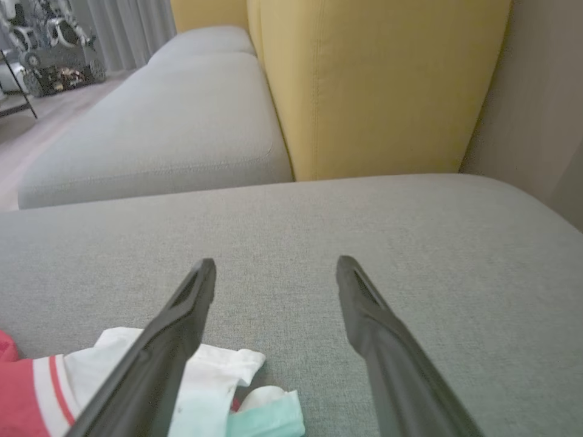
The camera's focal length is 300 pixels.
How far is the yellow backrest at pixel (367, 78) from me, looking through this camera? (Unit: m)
Roughly 0.464 metres from the viewpoint.
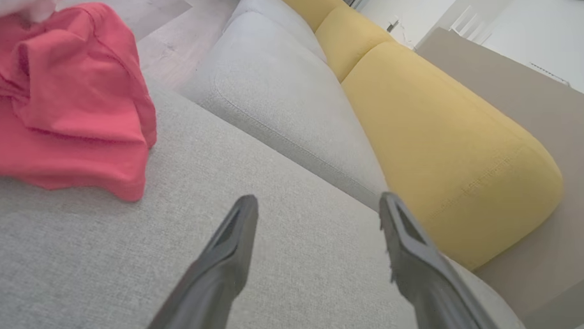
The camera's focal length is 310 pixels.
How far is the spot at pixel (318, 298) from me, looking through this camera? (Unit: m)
Roughly 0.296 metres from the viewpoint.
